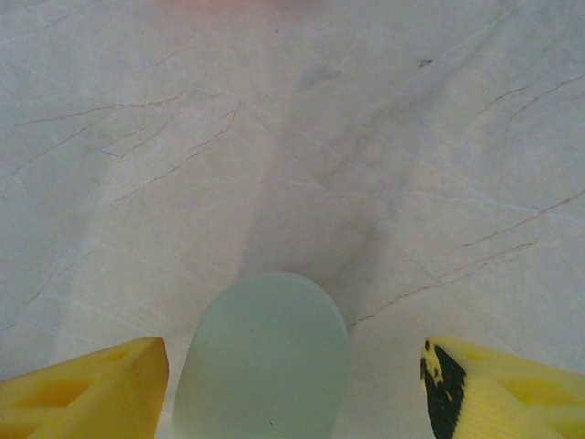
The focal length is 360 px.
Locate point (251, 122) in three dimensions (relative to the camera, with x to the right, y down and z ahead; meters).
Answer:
(-0.012, -0.033, 0.118)

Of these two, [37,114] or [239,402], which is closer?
[239,402]

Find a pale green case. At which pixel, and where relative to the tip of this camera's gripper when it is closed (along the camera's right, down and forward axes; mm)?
[260,357], offset (-8, -1, -4)

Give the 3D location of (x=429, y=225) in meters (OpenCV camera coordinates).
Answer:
(0.043, 0.001, 0.110)

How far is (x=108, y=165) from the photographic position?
4.85 inches

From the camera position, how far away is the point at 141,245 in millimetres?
120

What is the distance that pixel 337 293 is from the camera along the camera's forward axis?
11.2cm

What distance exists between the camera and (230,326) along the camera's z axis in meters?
0.09

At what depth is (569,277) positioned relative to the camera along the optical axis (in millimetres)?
105

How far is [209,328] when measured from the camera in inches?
3.60

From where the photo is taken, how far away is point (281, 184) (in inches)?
4.57

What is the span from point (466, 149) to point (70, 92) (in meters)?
0.14

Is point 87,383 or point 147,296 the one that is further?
point 147,296

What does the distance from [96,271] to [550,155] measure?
150mm

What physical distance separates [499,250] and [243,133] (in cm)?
8.8

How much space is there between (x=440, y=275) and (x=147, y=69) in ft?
0.39

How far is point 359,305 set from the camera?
111 mm
